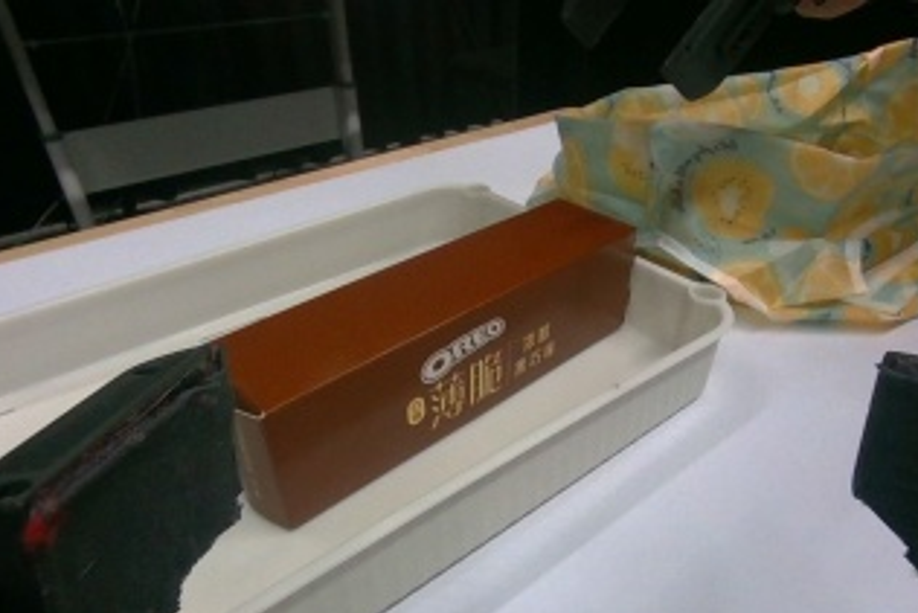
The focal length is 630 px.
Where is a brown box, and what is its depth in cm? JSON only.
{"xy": [373, 367], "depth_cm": 21.1}
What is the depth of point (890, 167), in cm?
31.6
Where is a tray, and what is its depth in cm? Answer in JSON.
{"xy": [286, 588], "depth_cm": 16.2}
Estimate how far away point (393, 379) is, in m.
0.219
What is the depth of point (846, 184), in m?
0.312
